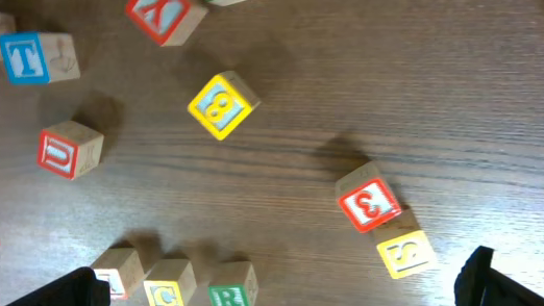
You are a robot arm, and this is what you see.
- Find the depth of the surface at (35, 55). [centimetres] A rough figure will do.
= 22
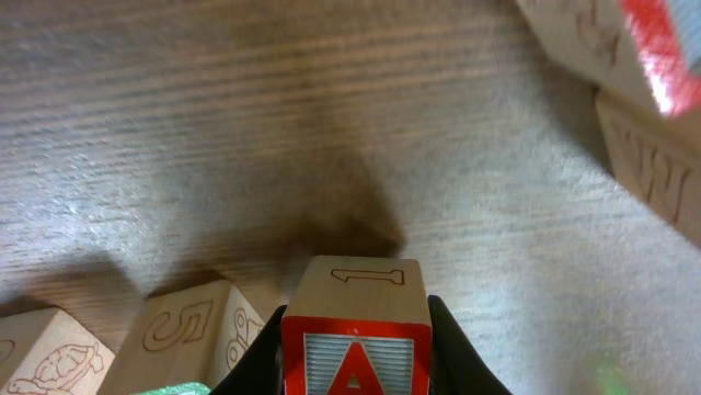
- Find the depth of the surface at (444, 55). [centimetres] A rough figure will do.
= 7
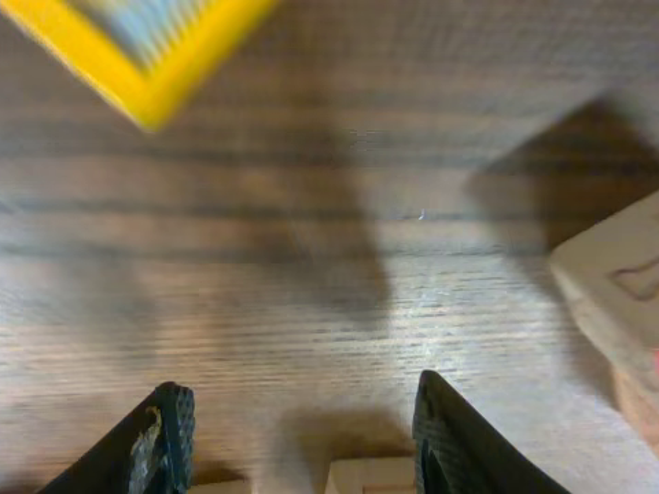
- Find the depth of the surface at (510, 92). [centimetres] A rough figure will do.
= 8
